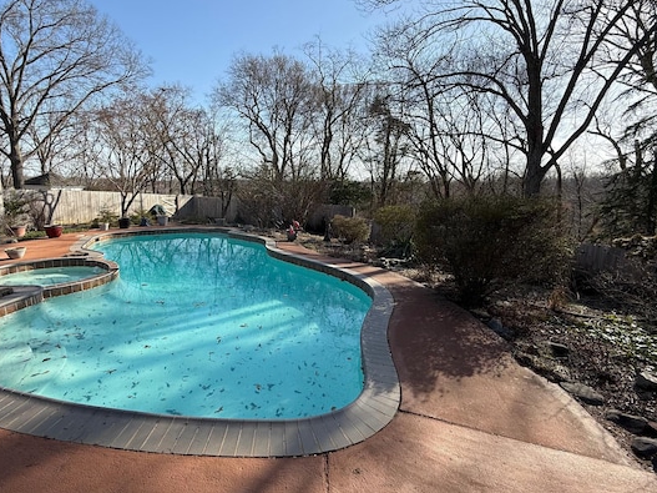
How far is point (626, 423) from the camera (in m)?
2.514
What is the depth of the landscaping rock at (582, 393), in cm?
291.9
